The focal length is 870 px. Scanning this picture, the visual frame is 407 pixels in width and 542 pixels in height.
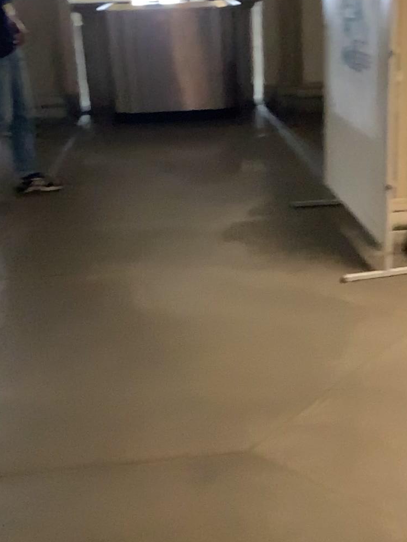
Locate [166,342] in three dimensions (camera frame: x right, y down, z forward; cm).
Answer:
(-15, 29, 355)

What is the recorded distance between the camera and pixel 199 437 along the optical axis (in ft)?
9.38

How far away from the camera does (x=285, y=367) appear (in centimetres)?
329

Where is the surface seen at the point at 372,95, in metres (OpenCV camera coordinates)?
(0.85, -0.89, 4.37)

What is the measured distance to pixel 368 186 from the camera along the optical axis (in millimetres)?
4526

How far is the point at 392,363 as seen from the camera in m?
3.27

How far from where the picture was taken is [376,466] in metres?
2.64

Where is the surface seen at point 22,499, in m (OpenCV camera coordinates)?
(-0.53, 0.67, 2.60)

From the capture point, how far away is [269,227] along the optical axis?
4.83 meters

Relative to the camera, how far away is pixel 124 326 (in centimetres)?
373

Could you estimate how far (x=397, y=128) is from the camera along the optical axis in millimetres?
4243

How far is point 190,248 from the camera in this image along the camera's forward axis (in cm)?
460
